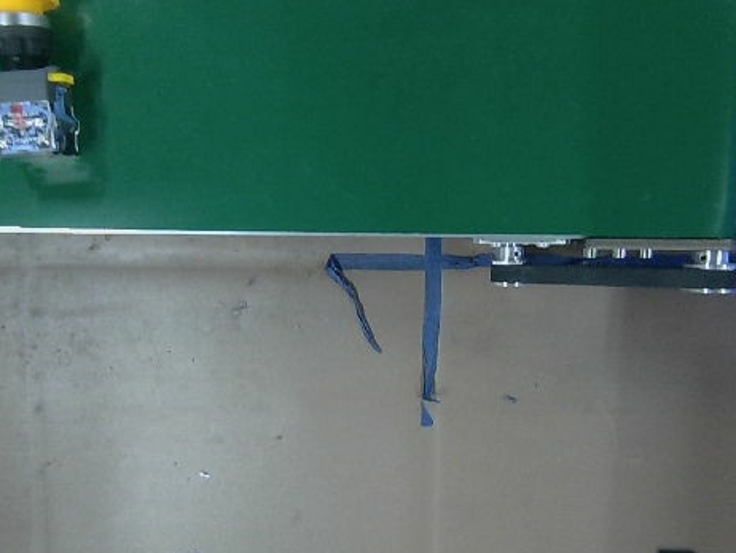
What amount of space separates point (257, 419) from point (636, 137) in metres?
0.273

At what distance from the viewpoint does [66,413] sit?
46.0 centimetres

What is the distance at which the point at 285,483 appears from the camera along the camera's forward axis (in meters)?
0.460

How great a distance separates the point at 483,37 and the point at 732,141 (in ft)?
0.447

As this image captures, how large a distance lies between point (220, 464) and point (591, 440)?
0.762ft

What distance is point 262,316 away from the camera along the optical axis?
1.485 feet

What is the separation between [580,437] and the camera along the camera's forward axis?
453 mm

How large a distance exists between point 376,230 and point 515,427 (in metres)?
0.166

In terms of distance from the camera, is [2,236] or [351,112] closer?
[351,112]

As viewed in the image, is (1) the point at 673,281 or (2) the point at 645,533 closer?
(1) the point at 673,281

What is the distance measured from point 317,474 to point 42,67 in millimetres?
277

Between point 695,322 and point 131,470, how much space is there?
1.186 feet

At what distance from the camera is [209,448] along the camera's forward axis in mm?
460

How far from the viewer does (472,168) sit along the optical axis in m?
0.375

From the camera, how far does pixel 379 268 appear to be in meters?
0.449

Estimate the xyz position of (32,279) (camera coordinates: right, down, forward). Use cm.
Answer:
(-20.6, 0.2, 45.4)

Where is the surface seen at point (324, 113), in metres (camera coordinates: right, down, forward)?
(-0.022, -0.082, 0.376)

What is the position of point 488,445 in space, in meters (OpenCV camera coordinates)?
(0.075, 0.105, 0.455)

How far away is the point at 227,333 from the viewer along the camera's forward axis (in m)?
0.454

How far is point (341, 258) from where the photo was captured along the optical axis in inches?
17.68

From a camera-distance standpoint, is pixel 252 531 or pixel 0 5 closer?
pixel 0 5
